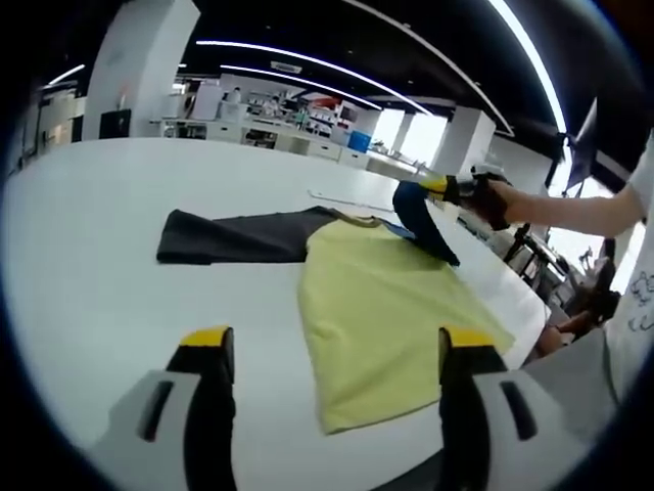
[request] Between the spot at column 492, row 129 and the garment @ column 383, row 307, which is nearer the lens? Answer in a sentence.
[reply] It's the garment @ column 383, row 307.
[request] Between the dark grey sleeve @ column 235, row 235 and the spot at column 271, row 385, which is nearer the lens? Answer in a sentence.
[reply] It's the spot at column 271, row 385.
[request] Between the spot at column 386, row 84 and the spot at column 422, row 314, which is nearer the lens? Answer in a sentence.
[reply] It's the spot at column 422, row 314.
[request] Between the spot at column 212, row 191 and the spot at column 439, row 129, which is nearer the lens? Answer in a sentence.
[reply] It's the spot at column 212, row 191.
